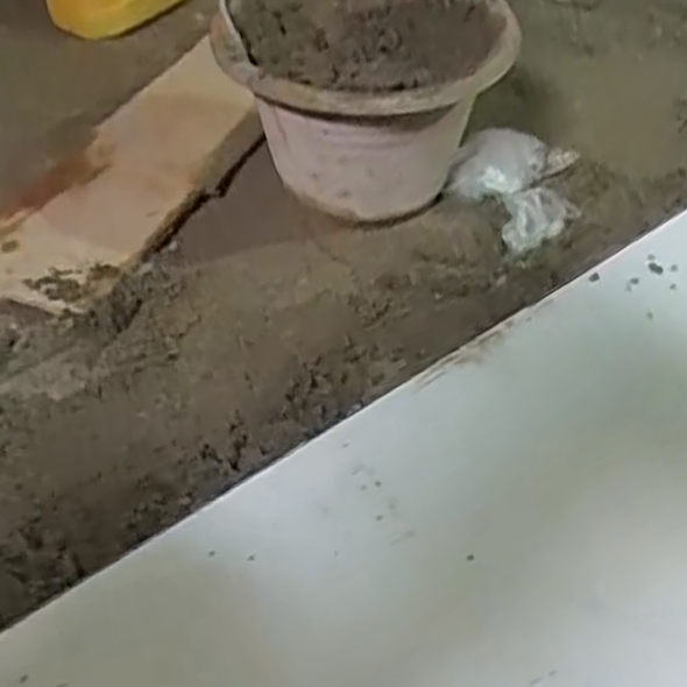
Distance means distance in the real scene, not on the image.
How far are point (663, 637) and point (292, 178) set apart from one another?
1.678ft

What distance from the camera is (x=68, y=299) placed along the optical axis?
2.439 feet

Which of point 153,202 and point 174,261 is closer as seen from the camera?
point 174,261

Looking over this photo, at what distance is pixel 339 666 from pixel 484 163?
0.543m

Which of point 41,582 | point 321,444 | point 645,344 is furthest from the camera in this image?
point 645,344

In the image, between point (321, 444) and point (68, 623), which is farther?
point (321, 444)

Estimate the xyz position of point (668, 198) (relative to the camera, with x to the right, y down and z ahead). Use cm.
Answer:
(30.4, -13.5, 83.8)

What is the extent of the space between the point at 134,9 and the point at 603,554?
36.24 inches

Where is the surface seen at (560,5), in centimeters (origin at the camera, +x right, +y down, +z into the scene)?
(28.5, -44.3, 119.4)

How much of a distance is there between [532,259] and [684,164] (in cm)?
24.1

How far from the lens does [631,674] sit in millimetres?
472

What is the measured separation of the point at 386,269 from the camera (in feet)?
2.653

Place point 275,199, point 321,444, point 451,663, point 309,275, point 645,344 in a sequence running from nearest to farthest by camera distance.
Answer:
point 451,663 → point 321,444 → point 645,344 → point 309,275 → point 275,199

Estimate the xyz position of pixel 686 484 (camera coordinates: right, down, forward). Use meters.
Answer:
(0.216, 0.089, 0.559)

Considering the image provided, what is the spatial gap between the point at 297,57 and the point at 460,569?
1.421ft

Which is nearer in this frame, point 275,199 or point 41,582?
point 41,582

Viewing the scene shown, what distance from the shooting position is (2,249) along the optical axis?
2.575 ft

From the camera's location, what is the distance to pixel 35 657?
0.477m

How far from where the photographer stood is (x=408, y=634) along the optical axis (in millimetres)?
484

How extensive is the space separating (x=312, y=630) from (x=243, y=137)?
0.560 meters

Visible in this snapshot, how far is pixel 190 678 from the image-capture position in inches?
18.27

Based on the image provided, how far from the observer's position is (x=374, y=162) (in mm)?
749

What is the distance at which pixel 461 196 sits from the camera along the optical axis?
85.1cm
